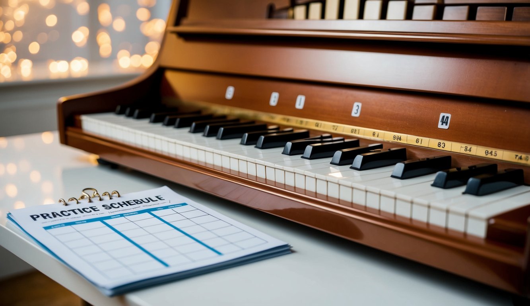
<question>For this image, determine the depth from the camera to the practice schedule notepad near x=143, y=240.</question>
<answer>Roughly 837 millimetres.</answer>
